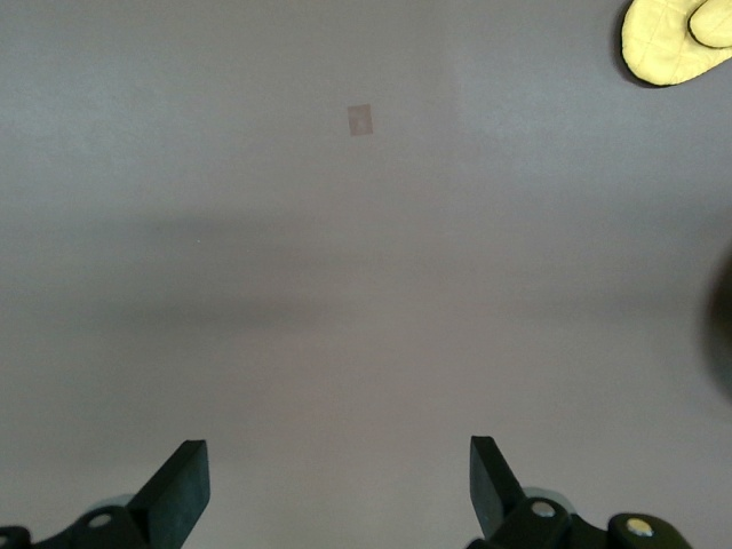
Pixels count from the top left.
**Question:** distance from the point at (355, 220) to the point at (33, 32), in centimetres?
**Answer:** Roughly 37.4 centimetres

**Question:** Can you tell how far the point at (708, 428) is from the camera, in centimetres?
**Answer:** Roughly 55.7 centimetres

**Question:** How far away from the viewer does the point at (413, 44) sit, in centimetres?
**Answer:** Roughly 44.5 centimetres

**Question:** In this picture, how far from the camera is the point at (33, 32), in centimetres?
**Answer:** Roughly 44.5 centimetres

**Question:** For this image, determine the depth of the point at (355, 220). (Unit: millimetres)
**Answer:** Roughly 491 millimetres

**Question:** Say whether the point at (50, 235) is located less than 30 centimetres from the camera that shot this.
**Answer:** No

